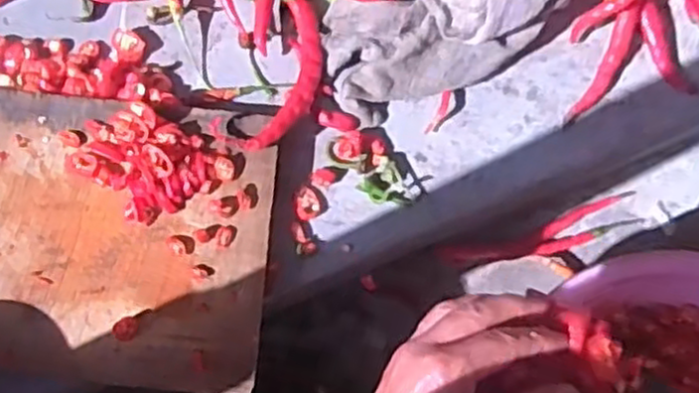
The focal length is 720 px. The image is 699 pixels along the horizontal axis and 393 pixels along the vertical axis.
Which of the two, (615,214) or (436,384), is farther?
(615,214)

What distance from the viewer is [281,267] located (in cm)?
53.8

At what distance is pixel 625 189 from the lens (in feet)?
2.908

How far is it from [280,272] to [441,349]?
0.562ft

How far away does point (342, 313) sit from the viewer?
78.3 cm

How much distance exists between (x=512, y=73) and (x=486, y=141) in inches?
2.41

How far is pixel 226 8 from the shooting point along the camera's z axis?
565mm

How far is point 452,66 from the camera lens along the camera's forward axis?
580 mm

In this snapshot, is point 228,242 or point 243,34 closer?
point 228,242

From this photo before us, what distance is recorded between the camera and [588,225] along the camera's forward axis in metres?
0.866

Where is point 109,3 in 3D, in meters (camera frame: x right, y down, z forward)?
(-0.195, -0.158, 0.562)

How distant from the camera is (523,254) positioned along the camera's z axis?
83.7cm

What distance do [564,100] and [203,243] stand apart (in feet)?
1.004

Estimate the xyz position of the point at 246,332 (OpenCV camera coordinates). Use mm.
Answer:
(-73, 96, 499)

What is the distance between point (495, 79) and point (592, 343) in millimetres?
251

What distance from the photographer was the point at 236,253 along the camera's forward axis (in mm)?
512

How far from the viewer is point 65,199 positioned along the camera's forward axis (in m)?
0.494

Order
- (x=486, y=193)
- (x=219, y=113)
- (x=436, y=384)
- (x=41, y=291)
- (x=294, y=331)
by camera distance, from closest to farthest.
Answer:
(x=436, y=384) → (x=41, y=291) → (x=219, y=113) → (x=486, y=193) → (x=294, y=331)

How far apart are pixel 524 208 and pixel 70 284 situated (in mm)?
532

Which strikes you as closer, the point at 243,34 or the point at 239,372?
the point at 239,372

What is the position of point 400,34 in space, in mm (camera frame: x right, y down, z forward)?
(33, -120, 564)

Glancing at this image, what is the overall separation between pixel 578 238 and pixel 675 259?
0.393 feet

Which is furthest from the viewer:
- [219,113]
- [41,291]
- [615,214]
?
[615,214]
